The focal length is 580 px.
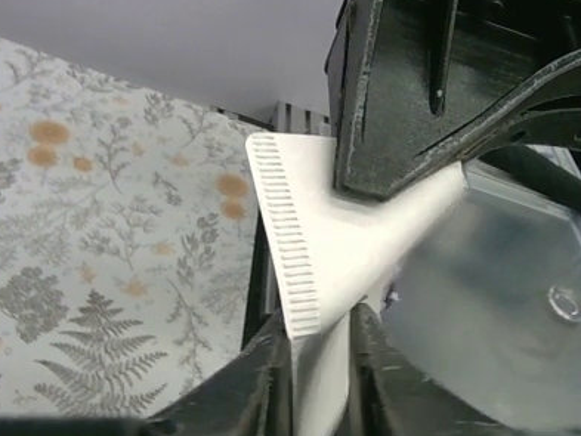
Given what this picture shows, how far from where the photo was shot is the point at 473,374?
61.0 cm

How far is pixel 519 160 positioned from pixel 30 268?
0.753m

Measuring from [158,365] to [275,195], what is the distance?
0.399 meters

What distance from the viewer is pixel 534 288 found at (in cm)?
75.8

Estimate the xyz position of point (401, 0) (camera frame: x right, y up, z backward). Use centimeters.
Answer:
(3.1, 6.1, -16.4)

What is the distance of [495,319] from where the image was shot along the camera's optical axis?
686 mm

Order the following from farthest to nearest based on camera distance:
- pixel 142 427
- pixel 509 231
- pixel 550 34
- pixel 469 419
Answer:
pixel 509 231, pixel 550 34, pixel 469 419, pixel 142 427

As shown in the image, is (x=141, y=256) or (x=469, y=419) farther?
(x=141, y=256)

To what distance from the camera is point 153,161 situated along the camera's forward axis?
666 millimetres

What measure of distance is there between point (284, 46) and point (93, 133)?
276 mm

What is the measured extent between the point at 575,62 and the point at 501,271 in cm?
64.7

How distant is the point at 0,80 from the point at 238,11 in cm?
29.0

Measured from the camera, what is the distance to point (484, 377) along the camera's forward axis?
61.3cm

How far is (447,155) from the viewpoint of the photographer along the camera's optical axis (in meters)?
0.145

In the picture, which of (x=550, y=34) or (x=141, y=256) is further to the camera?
(x=141, y=256)

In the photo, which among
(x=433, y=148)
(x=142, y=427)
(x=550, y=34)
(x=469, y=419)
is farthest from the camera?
(x=550, y=34)

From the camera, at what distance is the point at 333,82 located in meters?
0.176

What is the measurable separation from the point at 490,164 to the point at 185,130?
1.682 feet

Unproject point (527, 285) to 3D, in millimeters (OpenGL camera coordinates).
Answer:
(319, -92, -758)

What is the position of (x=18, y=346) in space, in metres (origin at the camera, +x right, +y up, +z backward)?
(-0.213, -0.101, -0.462)

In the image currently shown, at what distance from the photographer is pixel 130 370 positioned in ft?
1.579

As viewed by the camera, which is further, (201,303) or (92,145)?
(92,145)

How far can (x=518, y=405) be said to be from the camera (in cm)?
60.0
